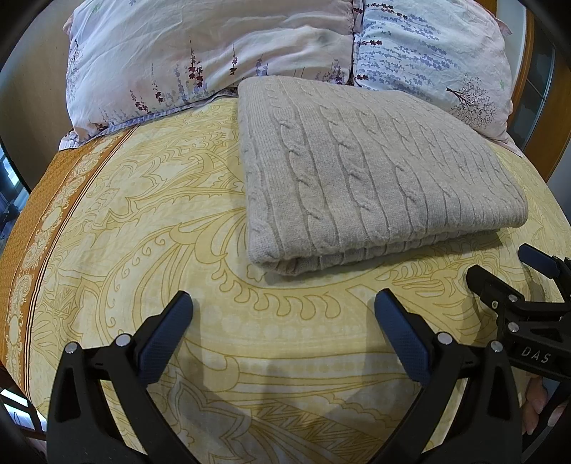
From the camera, how far is the surface at (x=276, y=102)? Roughly is fine.
about 13 centimetres

Compute the depth of the yellow patterned bed cover at (x=150, y=221) in camera coordinates. Roughly is fine.
about 15 centimetres

Tell me which of the surface at (x=238, y=251) and the surface at (x=320, y=83) is more distant from the lens.
the surface at (x=320, y=83)

The surface at (x=307, y=187) — depth? Roughly is fine.
about 11 centimetres

I want to know how far the surface at (x=379, y=315) is from the camera. Roughly is fine.
about 10 centimetres

I want to know how far the surface at (x=271, y=295) is from the camera. Roughly is fine.
about 12 centimetres

